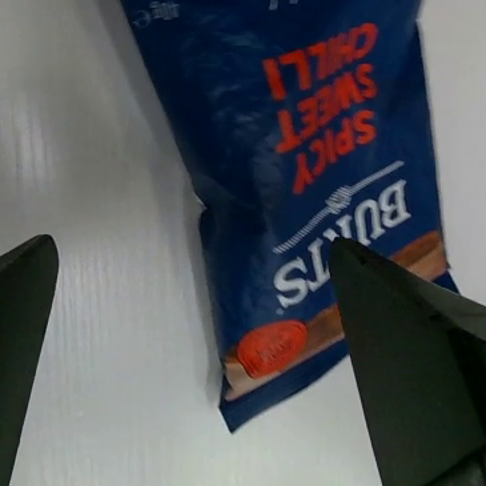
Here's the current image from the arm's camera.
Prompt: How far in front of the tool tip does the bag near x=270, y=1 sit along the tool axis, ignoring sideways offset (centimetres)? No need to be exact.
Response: 7

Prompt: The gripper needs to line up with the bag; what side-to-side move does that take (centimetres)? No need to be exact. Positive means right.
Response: +2

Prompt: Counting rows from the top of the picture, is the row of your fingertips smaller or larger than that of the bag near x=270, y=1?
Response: larger

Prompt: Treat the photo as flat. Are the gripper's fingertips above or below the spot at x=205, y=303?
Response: above

